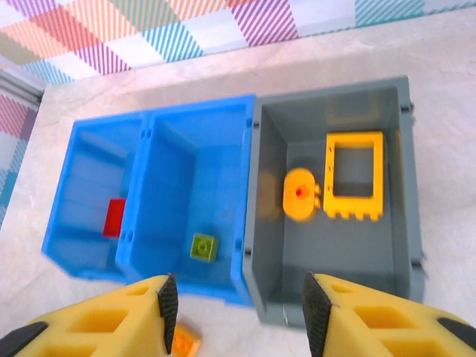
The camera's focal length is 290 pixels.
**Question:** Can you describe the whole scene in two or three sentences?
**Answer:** Two blue bins and a grey bin sit side by side on a pale surface, with a strip of colourful patterned material along the top. The blue bins hold a red block and a small green cube, while the grey bin holds two yellow-orange parts. Yellow and black gripper fingers reach in from the bottom edge, near an orange object lying outside the bins.

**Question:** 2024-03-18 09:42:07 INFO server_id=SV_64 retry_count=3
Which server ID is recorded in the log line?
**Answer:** The server ID recorded is SV_64.

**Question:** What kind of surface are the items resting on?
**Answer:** A pale, light-coloured tabletop

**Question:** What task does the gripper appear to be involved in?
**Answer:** Sorting small parts into bins

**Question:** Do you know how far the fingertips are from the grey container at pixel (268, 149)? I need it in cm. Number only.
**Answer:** 25.8

